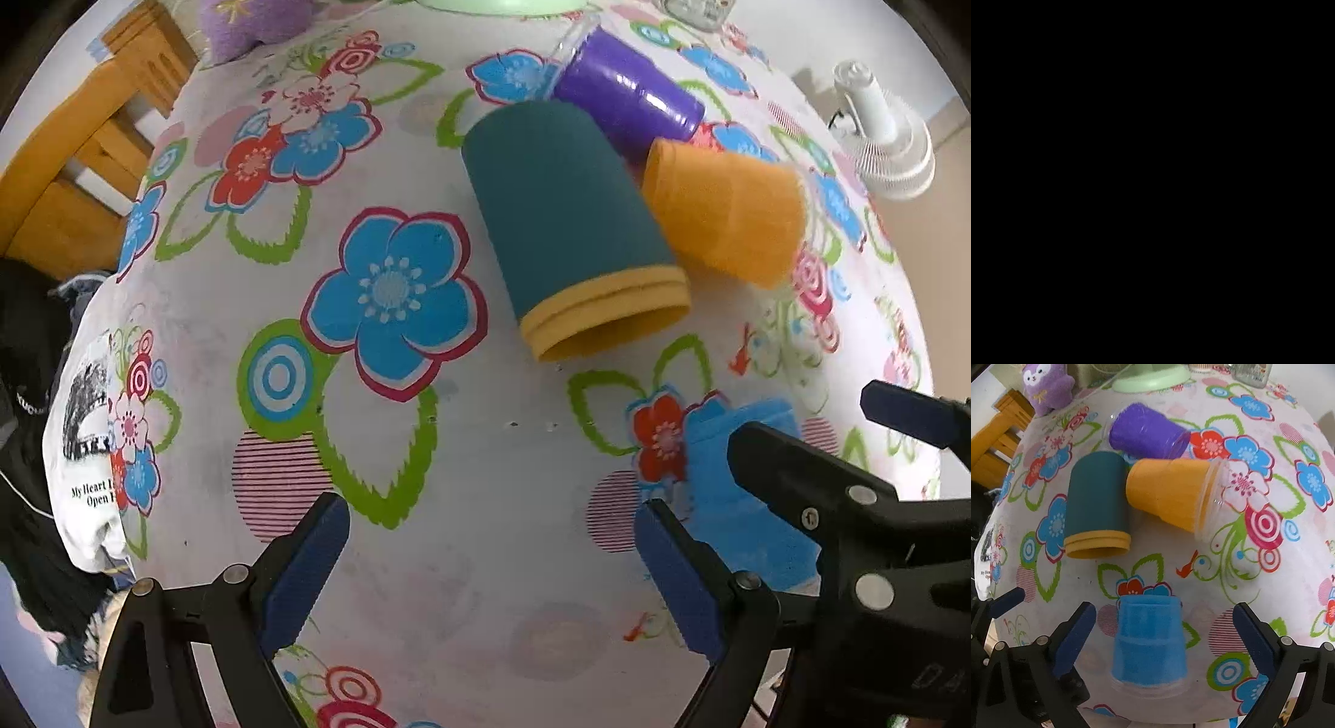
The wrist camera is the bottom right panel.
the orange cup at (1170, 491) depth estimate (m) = 0.127
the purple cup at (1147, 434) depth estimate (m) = 0.148
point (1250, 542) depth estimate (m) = 0.163
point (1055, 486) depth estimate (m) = 0.226
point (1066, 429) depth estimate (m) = 0.253
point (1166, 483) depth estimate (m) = 0.128
